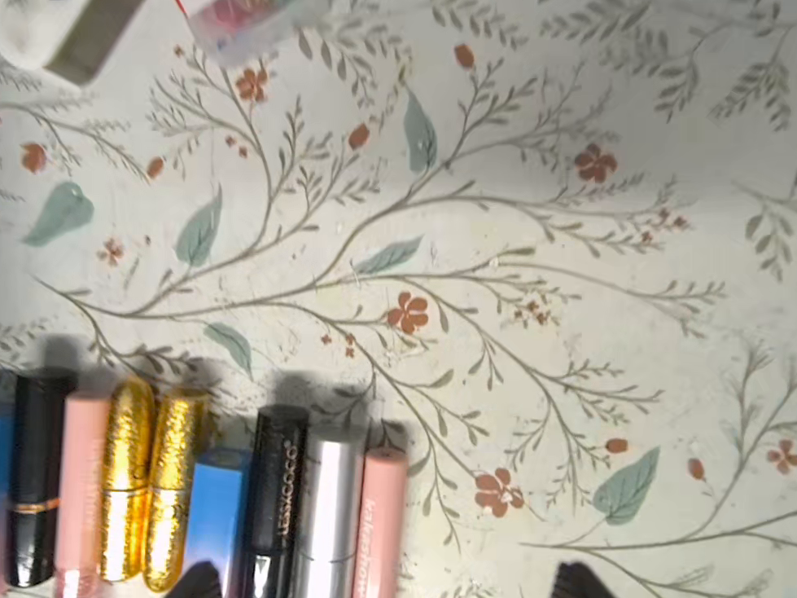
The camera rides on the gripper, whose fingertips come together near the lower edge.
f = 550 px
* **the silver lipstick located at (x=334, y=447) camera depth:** 20.4 centimetres
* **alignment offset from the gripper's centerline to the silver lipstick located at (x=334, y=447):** 2.4 centimetres left, then 5.4 centimetres down
